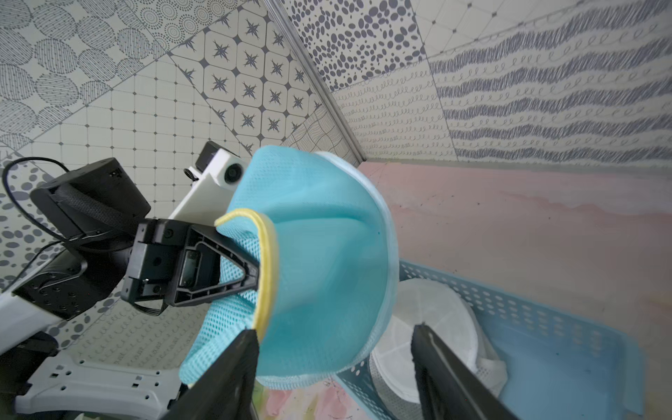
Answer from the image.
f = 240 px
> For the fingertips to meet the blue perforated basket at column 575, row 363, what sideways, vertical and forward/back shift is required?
299 mm right, 206 mm down, 118 mm forward
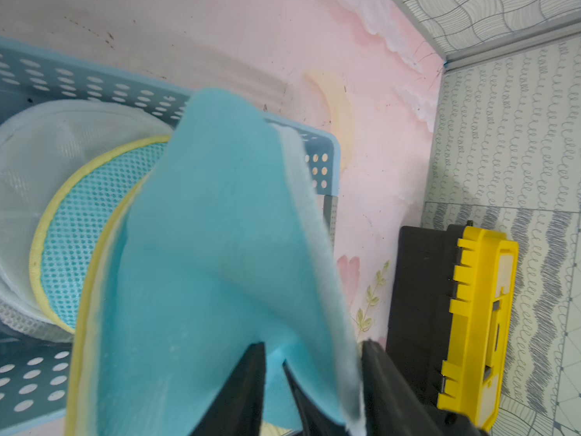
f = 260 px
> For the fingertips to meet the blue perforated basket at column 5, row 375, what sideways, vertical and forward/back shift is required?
215 mm left, 92 mm down, 52 mm forward
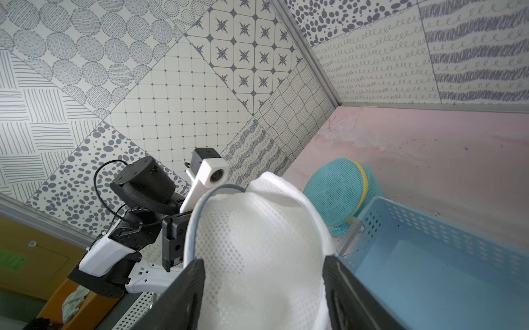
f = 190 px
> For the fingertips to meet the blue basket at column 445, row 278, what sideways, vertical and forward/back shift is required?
316 mm right, 226 mm down, 142 mm forward
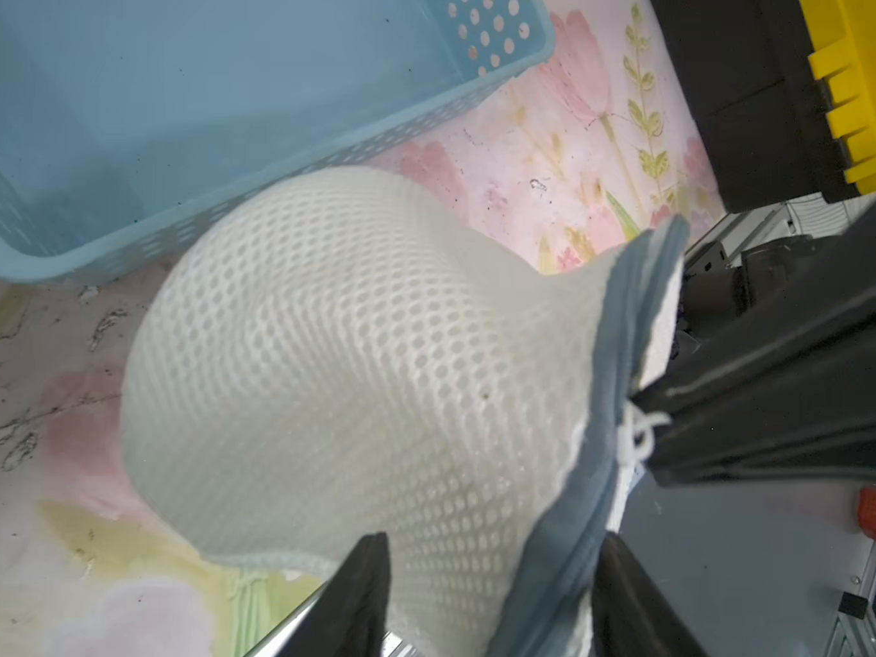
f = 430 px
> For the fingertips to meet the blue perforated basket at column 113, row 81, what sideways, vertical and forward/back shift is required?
190 mm left, 87 mm up, 184 mm forward
